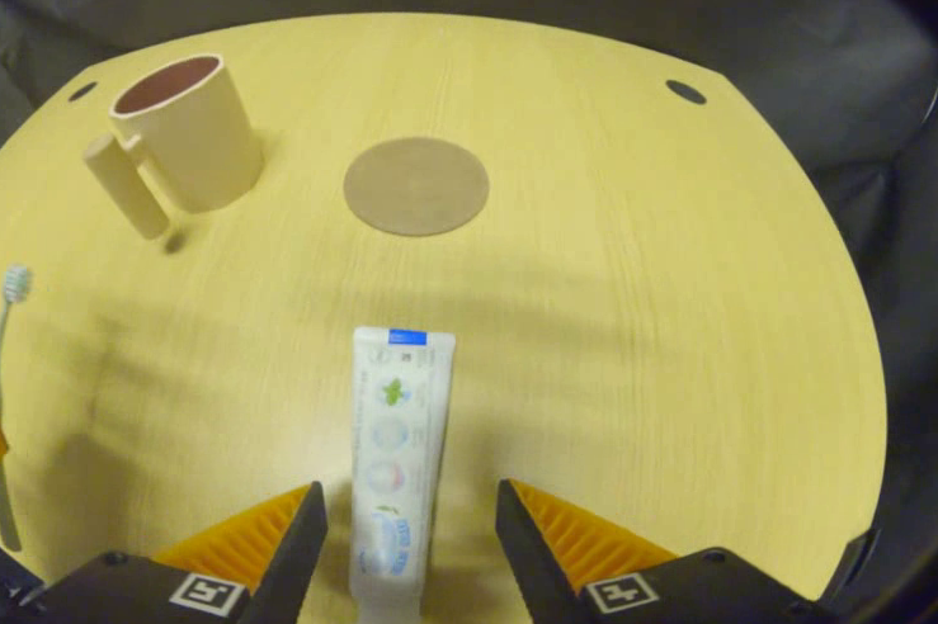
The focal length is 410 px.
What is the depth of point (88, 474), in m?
0.165
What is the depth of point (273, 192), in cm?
25.5
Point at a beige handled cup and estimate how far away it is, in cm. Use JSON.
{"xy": [178, 119], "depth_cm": 17.2}
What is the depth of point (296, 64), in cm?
35.2
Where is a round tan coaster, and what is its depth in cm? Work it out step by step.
Pixel: (415, 183)
Edges: (344, 186), (488, 186)
Apparent span = 488 - 344 = 144 px
Real span: about 9.4 cm
Depth = focal length * real span / apparent span = 410 * 9.4 / 144 = 26.8 cm
